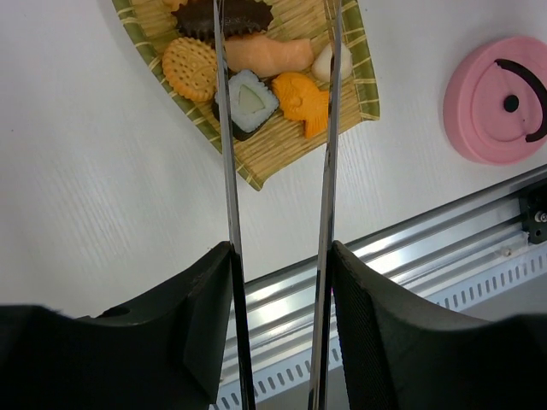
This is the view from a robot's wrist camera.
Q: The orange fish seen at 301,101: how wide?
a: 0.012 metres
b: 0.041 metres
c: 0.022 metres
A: b
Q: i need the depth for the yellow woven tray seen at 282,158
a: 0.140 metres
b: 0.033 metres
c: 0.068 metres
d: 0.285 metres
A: d
